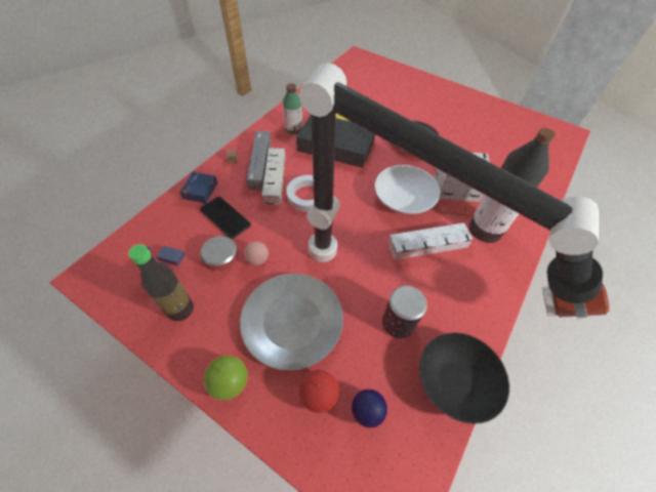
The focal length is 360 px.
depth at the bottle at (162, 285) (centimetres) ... 67.3
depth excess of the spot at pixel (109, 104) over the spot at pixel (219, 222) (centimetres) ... 134.1
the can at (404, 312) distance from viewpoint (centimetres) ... 69.6
